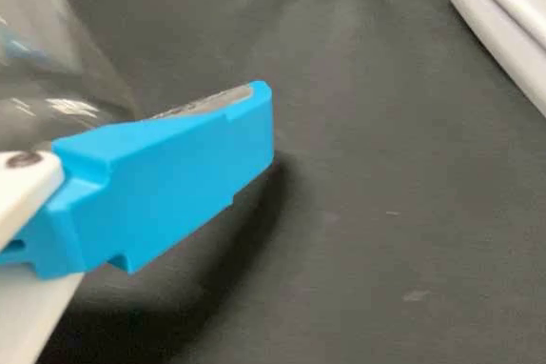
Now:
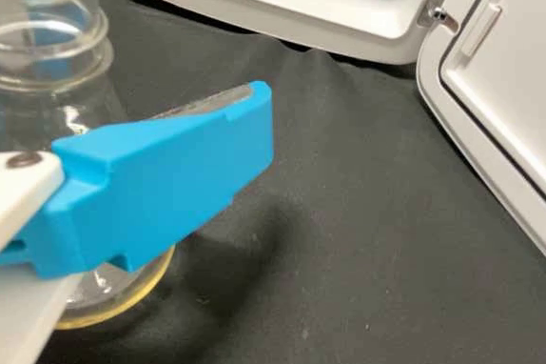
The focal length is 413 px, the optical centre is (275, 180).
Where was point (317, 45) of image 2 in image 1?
out of view
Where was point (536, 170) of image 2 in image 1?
out of view
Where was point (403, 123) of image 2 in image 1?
[435, 33]
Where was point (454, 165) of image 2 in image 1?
[489, 73]
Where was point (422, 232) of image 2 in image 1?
[451, 137]
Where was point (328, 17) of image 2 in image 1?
out of view
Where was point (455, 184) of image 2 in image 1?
[489, 91]
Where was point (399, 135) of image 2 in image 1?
[429, 45]
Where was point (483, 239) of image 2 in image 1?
[518, 144]
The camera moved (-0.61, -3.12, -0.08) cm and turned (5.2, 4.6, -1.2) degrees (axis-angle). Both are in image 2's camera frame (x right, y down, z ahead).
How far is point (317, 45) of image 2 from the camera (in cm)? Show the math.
Match in image 1: out of view, so can't triangulate
Depth by eye ≈ 34.8 cm
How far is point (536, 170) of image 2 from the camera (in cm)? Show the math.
Match in image 1: out of view, so can't triangulate
Depth by eye ≈ 24.6 cm
